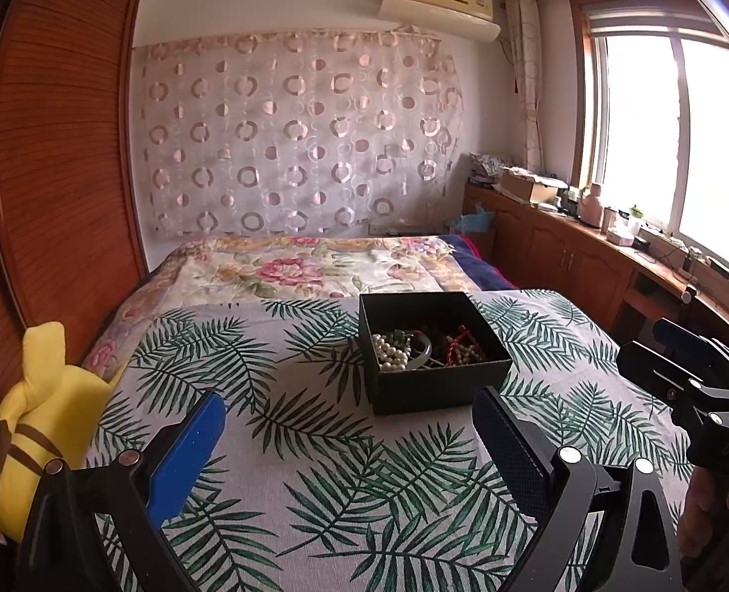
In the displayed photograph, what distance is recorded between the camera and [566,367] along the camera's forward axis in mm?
323

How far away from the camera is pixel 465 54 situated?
66.59 inches

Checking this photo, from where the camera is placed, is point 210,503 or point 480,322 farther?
point 480,322

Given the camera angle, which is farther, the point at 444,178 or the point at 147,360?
the point at 444,178

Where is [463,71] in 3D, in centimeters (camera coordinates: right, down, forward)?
(75.0, -166.4, 175.8)

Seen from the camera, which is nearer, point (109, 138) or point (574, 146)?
point (109, 138)

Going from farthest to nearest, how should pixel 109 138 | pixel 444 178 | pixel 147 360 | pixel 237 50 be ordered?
pixel 444 178 → pixel 237 50 → pixel 109 138 → pixel 147 360

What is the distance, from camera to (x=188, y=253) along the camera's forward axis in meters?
1.185

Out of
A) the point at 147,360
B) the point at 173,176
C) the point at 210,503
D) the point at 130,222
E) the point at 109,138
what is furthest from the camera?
the point at 173,176

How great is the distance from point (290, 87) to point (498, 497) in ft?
7.129

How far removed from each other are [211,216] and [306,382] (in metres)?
2.014

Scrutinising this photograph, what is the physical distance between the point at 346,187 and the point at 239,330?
1870mm

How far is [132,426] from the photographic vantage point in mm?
213

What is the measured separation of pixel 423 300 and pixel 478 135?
2.236m

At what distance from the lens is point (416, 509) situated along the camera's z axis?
0.606 ft

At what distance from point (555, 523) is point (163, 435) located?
10.5cm

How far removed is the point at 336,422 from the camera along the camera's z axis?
255 mm

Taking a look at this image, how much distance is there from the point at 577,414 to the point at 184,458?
1.144ft

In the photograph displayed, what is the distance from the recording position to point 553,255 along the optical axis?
142.8cm

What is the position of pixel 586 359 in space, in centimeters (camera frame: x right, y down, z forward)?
(30.6, 8.4, 33.6)

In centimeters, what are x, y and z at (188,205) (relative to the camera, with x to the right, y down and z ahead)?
(-121.9, -64.7, 183.4)

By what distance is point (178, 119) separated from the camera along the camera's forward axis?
153.3 centimetres

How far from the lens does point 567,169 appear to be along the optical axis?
5.310 feet
